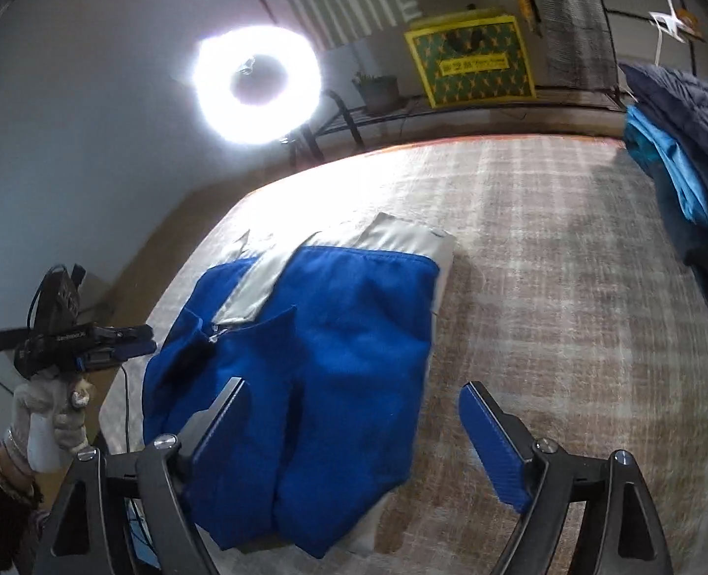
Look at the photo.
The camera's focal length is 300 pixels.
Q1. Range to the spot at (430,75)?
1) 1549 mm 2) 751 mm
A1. 2

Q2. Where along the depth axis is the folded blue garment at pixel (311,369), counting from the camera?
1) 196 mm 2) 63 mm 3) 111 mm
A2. 1

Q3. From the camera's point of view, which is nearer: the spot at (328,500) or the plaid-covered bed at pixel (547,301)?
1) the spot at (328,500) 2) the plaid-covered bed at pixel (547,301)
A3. 1

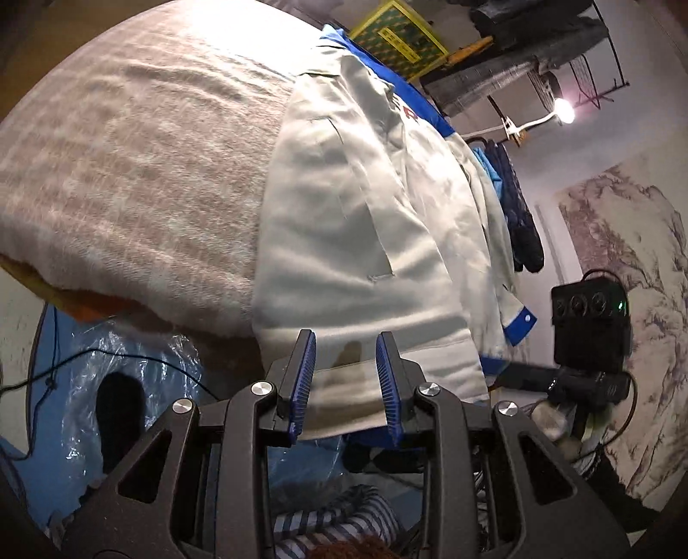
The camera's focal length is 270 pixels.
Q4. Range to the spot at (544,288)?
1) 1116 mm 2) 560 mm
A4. 1

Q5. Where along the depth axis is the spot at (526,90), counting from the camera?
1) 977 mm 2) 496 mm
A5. 1

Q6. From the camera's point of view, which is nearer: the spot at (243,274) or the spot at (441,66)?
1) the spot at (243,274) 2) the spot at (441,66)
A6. 1

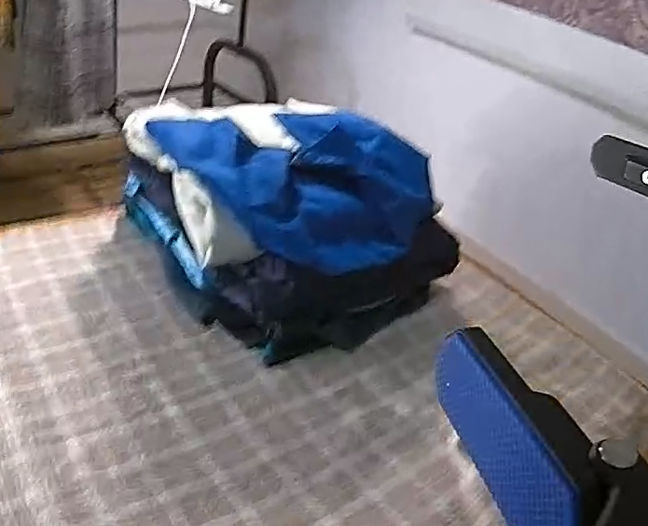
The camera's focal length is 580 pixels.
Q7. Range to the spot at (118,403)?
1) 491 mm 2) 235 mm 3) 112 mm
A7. 1

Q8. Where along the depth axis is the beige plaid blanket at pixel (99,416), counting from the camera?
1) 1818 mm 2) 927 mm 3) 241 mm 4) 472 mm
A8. 4

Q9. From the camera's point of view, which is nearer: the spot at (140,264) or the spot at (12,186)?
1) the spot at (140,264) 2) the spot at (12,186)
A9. 1

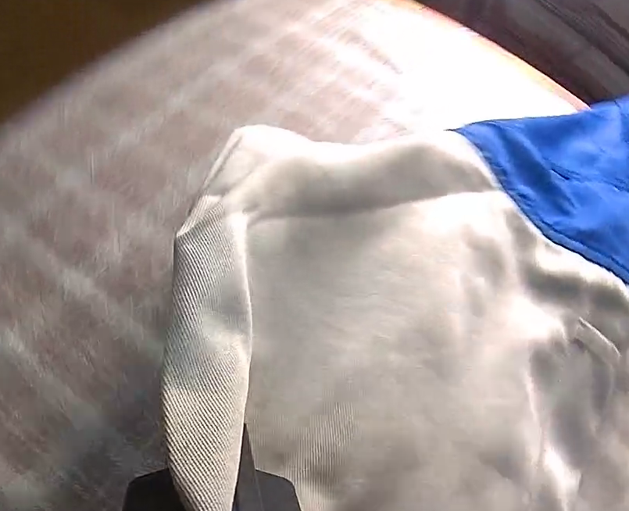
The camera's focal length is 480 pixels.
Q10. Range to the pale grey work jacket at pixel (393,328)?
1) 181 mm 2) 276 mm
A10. 1

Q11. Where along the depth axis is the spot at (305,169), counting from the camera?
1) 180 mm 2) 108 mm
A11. 1

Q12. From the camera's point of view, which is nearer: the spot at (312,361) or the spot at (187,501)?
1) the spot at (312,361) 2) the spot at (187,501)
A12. 2

